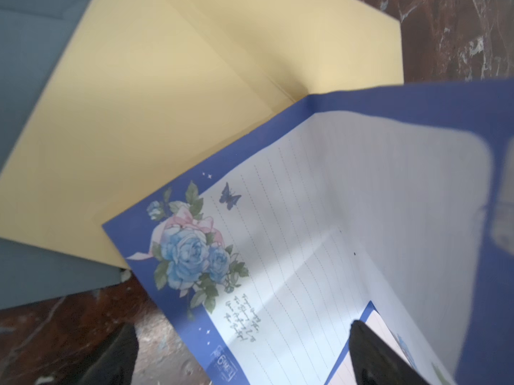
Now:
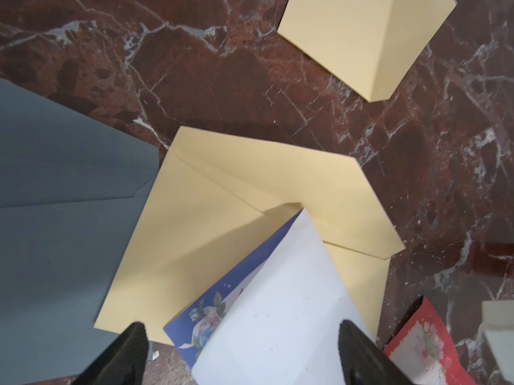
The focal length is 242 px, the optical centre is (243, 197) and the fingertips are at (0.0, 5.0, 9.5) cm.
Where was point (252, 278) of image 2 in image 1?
[245, 173]
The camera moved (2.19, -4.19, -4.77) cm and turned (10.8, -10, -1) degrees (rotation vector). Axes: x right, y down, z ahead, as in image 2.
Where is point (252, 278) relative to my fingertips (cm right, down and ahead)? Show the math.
Match in image 1: (245, 173)
Lens distortion: small, but non-square pixels can throw off triangulation
Depth by eye ≈ 15.8 cm
Right of the camera ≈ 0.6 cm
Down from the camera ≈ 4.9 cm
From the fingertips = (right, down, depth) - fingertips = (0.6, 4.9, 15.8) - (0.0, 5.0, 9.5) = (0.6, -0.1, 6.3) cm
Between the fingers? no
